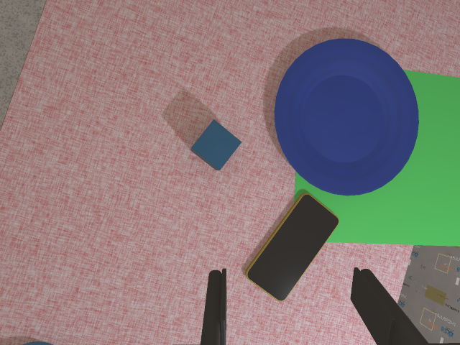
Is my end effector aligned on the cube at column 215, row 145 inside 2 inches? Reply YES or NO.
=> NO
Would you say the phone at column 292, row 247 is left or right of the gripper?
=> Right
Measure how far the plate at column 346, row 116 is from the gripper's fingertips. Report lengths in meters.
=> 0.334 meters
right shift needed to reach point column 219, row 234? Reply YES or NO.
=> NO
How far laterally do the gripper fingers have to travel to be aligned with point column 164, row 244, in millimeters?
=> 130 millimeters left
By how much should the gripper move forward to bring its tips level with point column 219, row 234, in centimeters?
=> 21.8 centimeters
